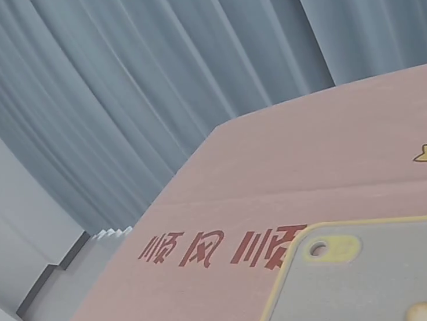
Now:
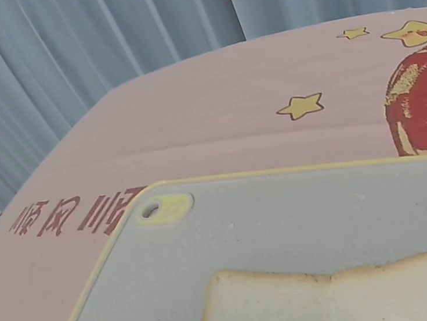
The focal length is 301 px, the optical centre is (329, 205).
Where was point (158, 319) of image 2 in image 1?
out of view
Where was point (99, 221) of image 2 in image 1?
[255, 255]
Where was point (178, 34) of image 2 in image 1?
[263, 67]
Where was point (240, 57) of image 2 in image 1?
[354, 99]
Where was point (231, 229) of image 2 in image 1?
[407, 268]
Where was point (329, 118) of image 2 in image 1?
out of view
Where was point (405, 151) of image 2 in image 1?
out of view
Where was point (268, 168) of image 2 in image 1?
[424, 213]
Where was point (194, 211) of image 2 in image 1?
[365, 251]
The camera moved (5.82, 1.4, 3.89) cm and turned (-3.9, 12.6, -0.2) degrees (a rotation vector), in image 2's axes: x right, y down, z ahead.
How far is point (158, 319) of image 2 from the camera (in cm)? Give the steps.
In image 1: out of view, so can't triangulate
Depth ≈ 12.5 cm
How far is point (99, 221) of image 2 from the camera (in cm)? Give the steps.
In image 1: (255, 255)
Lens distortion: too large to triangulate
Depth ≈ 19.3 cm
